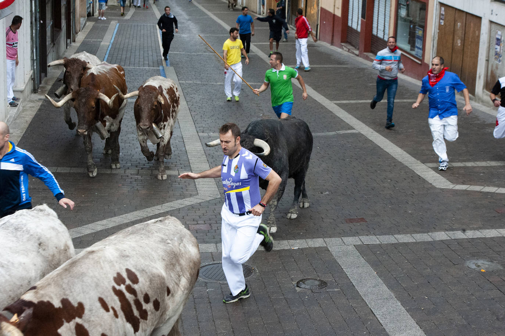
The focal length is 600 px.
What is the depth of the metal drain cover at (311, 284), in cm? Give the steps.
Edges: (296, 282), (327, 285)
Actual size ≈ 38.6 cm
Size in the image = √((327 - 296)² + (285 - 282)²) = 31 px
Depth = focal length × actual size / size in the image = 600 × 38.6 / 31 = 747.1 cm
